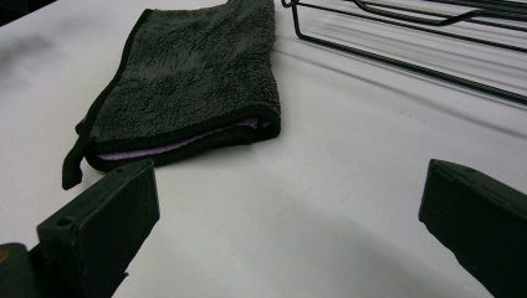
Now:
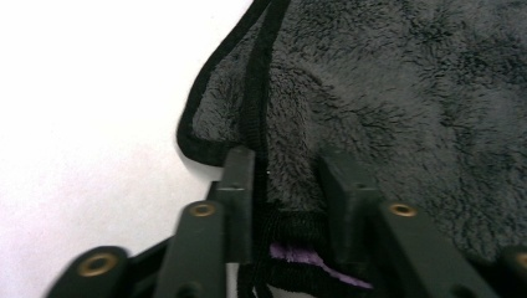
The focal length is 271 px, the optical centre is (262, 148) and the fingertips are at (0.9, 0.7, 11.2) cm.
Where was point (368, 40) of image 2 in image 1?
[173, 50]
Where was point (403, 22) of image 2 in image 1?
[195, 35]
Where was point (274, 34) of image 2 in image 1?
[124, 68]
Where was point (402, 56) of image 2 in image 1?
[190, 49]
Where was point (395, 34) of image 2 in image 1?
[189, 41]
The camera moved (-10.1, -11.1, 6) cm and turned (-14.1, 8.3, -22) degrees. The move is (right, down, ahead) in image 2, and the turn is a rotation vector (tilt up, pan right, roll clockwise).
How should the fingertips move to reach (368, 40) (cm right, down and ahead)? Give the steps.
In image 1: (173, 50)
Lens distortion: small
With the camera's turn undone = (173, 50) rotated by (14.1, -8.3, 22) degrees = (178, -84)
Disparity in x = 178 - 368 = -190 px
Pixels from centre = 178 - 262 = -84 px
Depth = (focal length * move right - pixels from centre * move ahead) / disparity = (271 * (-10.1) - (-84) * 6) / (-190) = (-2737.1 - (-504)) / (-190) = -2233.1 / (-190) = 11.8 cm
Right of the camera = (x - centre x) * depth / focal length = (368 - 262) * 11.8 / 271 = 4.6 cm
Down from the camera = (y - centre y) * depth / focal length = (40 - 148) * 11.8 / 271 = -4.7 cm
From the fingertips = (right, down, depth) - fingertips = (4.6, -4.7, 11.8) - (0.9, 0.7, 11.2) = (3.7, -5.4, 0.6) cm
Would the fingertips close on that exact spot? no
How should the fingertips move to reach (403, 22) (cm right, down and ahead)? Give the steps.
In image 1: (195, 35)
Lens distortion: small
With the camera's turn undone = (195, 35) rotated by (14.1, -8.3, 22) degrees = (210, -90)
Disparity in x = 210 - 403 = -193 px
Pixels from centre = 210 - 262 = -52 px
Depth = (focal length * move right - pixels from centre * move ahead) / disparity = (271 * (-10.1) - (-52) * 6) / (-193) = (-2737.1 - (-312)) / (-193) = -2425.1 / (-193) = 12.6 cm
Right of the camera = (x - centre x) * depth / focal length = (403 - 262) * 12.6 / 271 = 6.6 cm
Down from the camera = (y - centre y) * depth / focal length = (22 - 148) * 12.6 / 271 = -5.9 cm
From the fingertips = (right, down, depth) - fingertips = (6.6, -5.9, 12.6) - (0.9, 0.7, 11.2) = (5.7, -6.6, 1.4) cm
Would the fingertips close on that exact spot? no
